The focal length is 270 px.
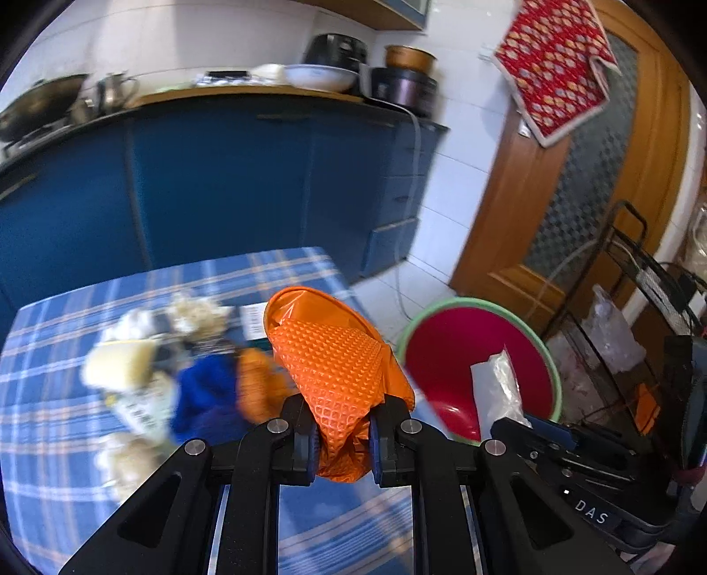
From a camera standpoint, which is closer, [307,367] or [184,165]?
[307,367]

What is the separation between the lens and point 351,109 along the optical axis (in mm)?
661

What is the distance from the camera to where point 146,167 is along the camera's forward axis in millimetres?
377

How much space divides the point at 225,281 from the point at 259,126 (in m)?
0.423

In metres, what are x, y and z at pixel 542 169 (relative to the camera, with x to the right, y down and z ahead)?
(0.789, -0.536, 0.798)

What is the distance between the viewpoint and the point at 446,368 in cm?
47.3

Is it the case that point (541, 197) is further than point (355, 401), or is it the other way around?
point (541, 197)

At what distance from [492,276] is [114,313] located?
4.412 ft

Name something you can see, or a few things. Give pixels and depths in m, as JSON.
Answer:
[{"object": "orange textured glove", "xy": [332, 372], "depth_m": 0.091}]

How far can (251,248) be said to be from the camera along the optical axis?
0.717 meters

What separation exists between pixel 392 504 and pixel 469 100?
1399mm

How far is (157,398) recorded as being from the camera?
0.168 meters

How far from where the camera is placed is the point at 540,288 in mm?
1016

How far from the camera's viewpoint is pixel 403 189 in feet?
3.658

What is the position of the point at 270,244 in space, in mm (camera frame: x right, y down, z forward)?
(-224, -168, 761)

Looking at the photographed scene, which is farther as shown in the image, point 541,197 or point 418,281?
point 418,281

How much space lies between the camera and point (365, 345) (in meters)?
0.115

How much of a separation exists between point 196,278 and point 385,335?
84.5 cm
